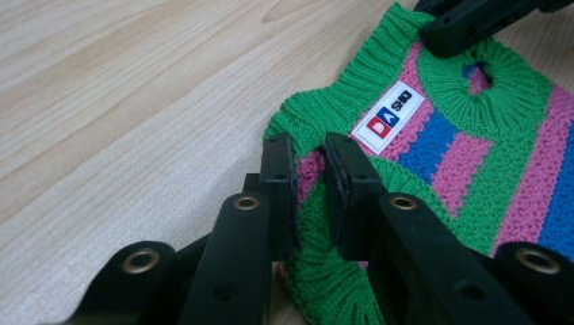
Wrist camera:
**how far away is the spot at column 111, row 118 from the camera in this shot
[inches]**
4.5 inches.

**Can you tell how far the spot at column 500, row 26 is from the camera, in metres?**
0.129 metres.

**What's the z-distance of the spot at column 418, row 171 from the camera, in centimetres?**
10.5 centimetres.

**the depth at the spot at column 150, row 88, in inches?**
4.8 inches.

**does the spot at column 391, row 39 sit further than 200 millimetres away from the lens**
No.

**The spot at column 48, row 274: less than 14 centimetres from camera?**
Yes.

